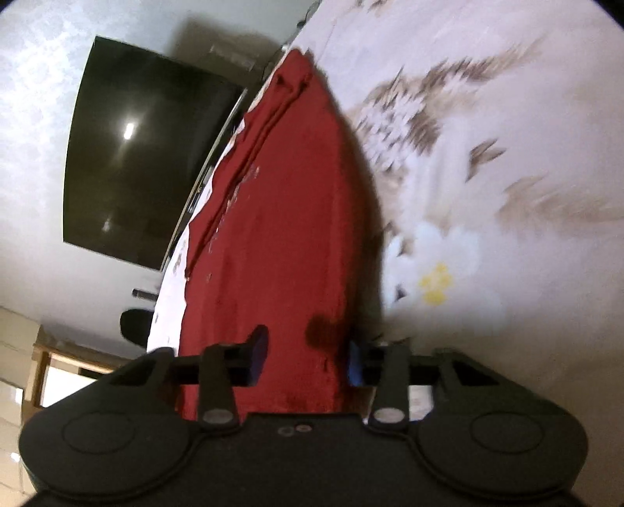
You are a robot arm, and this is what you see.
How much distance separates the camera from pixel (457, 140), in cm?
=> 12 cm
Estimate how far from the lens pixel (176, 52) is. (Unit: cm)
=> 93 cm
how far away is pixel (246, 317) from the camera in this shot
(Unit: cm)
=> 24 cm
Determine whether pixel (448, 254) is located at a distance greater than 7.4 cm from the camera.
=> yes
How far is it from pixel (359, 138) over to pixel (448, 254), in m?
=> 0.12 m
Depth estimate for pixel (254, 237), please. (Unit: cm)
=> 29 cm
